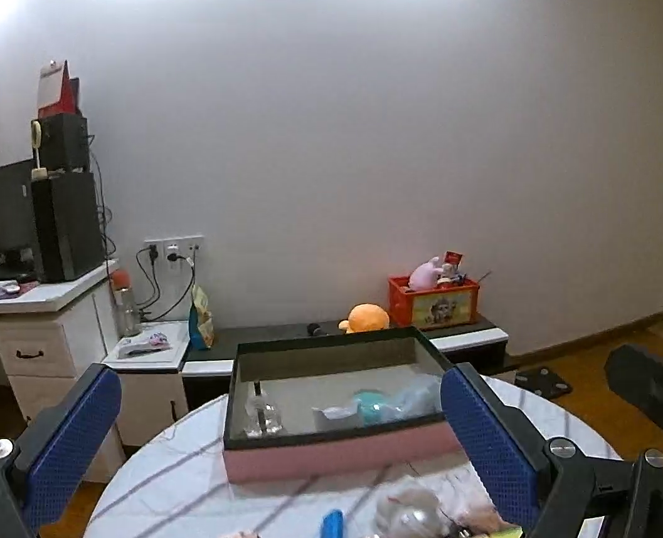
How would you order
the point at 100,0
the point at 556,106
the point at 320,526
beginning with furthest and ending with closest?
the point at 556,106
the point at 100,0
the point at 320,526

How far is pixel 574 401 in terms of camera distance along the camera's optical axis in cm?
143.0

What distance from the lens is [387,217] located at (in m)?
1.521

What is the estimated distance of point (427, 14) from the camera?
4.448ft

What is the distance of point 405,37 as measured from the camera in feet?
4.482

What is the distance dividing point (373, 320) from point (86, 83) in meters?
1.443

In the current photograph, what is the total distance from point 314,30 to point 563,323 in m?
1.877

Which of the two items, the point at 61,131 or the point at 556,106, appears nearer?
the point at 61,131

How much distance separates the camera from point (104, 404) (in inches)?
3.47

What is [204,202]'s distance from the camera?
138.8 centimetres

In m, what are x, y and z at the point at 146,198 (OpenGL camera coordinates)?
(-0.705, 0.272, -1.346)

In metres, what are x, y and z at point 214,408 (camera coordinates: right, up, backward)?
(-0.152, -0.188, -0.476)

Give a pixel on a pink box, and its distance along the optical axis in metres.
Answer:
(337, 458), 0.355 metres

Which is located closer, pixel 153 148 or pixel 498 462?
pixel 498 462

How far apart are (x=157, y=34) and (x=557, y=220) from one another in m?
1.973

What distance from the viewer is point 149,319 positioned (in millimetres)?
1442

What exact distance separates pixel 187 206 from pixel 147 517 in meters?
1.260

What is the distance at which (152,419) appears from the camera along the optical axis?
1160 millimetres
